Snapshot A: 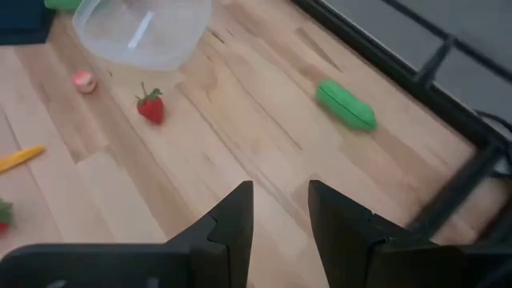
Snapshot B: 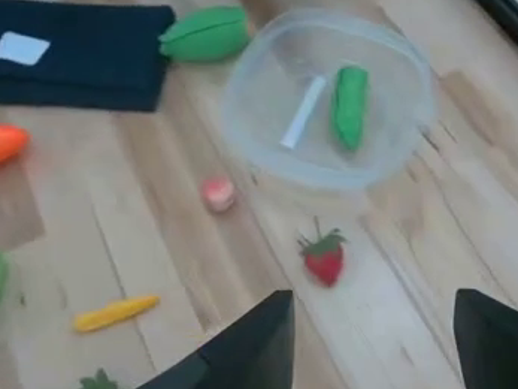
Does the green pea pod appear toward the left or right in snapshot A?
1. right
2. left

1

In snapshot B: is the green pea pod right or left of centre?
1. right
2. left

1

